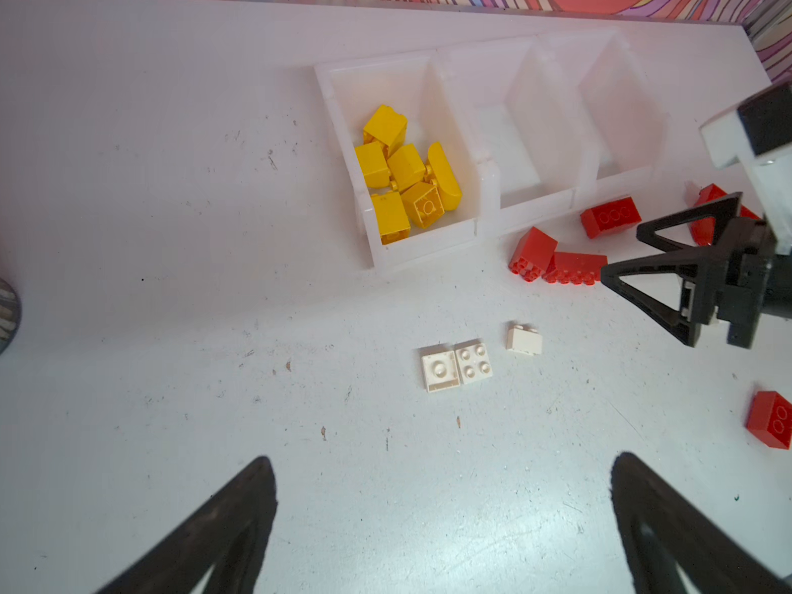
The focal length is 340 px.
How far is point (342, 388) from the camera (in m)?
0.312
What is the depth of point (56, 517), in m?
0.249
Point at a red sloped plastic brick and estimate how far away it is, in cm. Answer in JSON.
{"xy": [773, 414], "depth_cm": 37.4}
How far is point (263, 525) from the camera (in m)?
0.090
